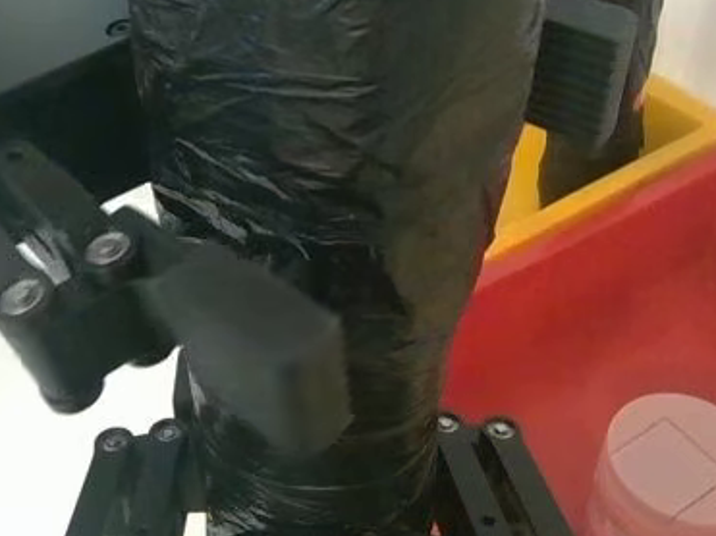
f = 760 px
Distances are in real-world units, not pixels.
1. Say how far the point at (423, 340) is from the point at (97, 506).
Straight line: 0.070 m.
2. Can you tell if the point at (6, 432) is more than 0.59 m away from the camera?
No
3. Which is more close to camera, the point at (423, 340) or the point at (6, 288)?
The point at (6, 288) is in front.
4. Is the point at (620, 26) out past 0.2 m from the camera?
No
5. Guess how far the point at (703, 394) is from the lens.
I'd estimate 0.377 m.
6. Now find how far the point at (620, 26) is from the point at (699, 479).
Somewhere around 0.200 m.
